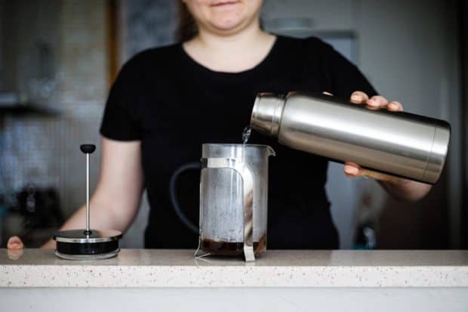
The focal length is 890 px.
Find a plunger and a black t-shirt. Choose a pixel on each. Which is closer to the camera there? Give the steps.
Plunger: pixel (87, 236), depth ≈ 132.9 cm
Black t-shirt: pixel (223, 115), depth ≈ 168.5 cm
Depths: 132.9 < 168.5
Closer: plunger
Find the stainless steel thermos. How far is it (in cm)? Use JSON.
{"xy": [355, 133], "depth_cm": 127.1}
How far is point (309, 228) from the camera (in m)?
1.655
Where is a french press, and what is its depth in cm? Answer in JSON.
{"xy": [232, 199], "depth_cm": 128.7}
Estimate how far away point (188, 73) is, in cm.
171.4
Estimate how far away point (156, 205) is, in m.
1.750
